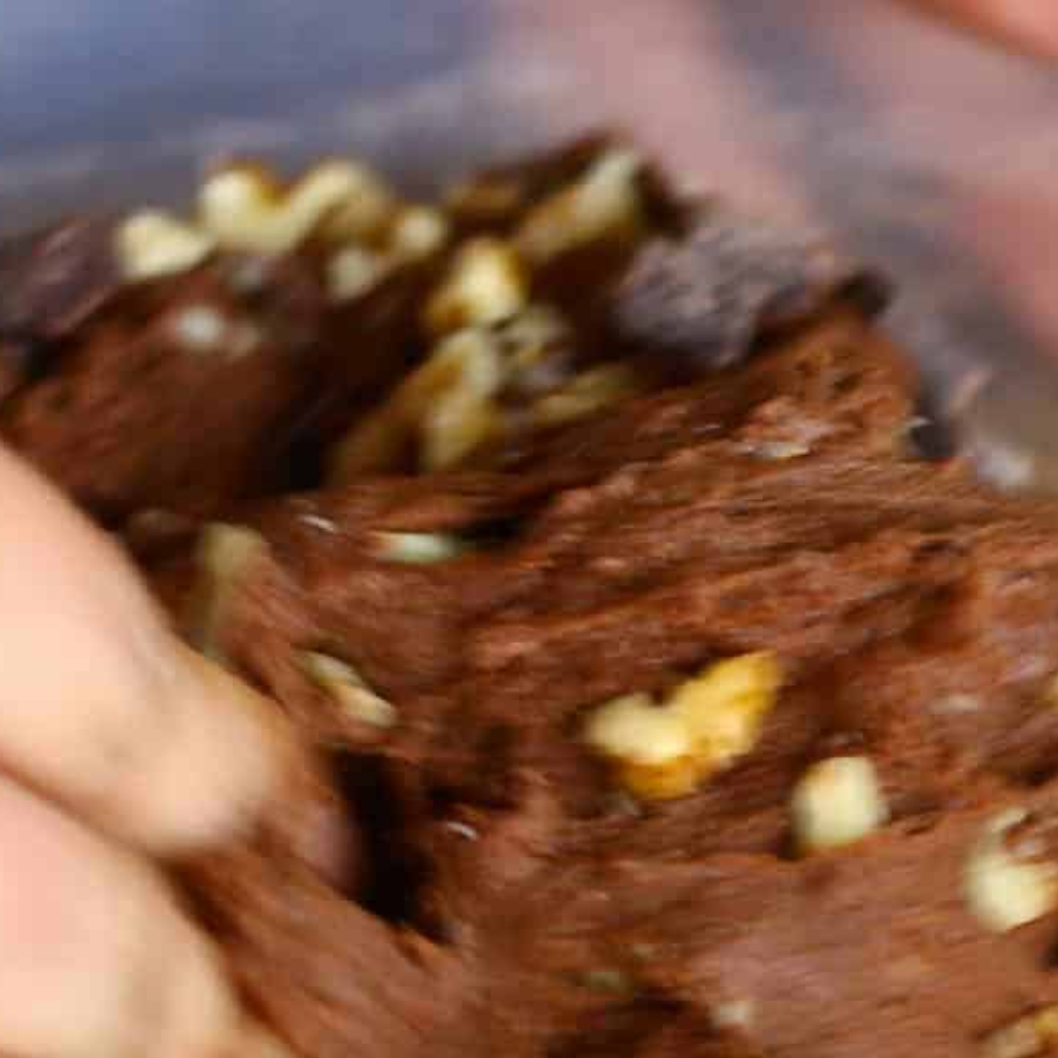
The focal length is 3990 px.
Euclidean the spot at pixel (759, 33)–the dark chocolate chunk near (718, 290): 0.05 m.
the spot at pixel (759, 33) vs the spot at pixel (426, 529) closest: The spot at pixel (426, 529).
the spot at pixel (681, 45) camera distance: 0.40 m.
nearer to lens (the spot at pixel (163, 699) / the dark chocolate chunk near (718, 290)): The spot at pixel (163, 699).
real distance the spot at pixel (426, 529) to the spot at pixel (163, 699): 0.04 m.
